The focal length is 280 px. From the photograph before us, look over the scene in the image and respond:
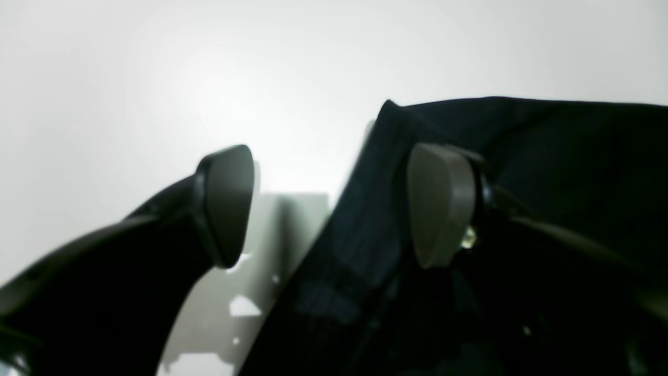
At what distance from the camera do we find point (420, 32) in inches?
5.86

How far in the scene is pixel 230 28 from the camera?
0.142 metres

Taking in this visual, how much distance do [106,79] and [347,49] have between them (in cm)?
11.9

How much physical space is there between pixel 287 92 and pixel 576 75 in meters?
0.155

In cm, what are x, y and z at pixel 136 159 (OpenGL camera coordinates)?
(-9.6, 1.5, -13.4)

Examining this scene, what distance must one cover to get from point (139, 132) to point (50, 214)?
0.177 feet

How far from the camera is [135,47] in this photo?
139 mm

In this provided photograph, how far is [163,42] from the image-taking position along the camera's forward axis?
14.0cm

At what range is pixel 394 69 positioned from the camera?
14.6 centimetres

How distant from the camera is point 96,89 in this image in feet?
0.446

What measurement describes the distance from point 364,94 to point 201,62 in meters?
0.082

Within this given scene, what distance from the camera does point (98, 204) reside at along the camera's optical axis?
5.13 inches

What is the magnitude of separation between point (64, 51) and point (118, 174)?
6.9 cm

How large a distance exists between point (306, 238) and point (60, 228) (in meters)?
0.113

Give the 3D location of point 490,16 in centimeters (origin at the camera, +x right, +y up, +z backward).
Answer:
(8.2, 9.5, -15.3)

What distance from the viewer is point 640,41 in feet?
0.514

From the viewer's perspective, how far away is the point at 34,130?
13.2 centimetres

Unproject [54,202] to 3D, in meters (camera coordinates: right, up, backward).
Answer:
(-0.132, -0.005, -0.129)
